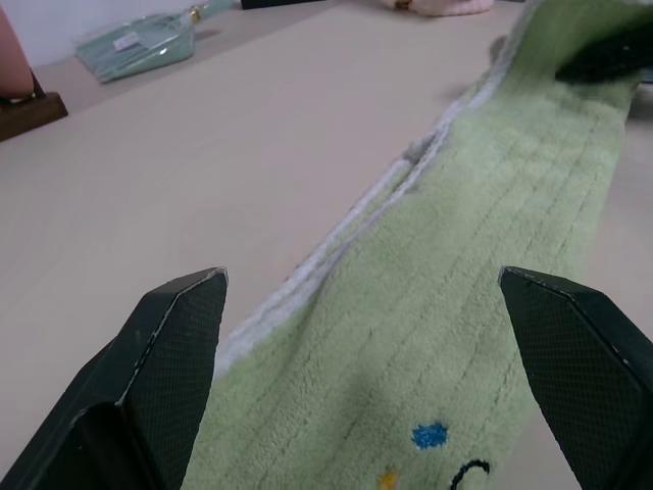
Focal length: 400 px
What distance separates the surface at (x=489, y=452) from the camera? 122 mm.
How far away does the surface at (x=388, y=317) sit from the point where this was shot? 156 mm.
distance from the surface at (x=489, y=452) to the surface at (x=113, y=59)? 526 mm.
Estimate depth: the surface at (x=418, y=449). 121 mm.
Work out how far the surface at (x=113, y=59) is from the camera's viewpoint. 456 mm.
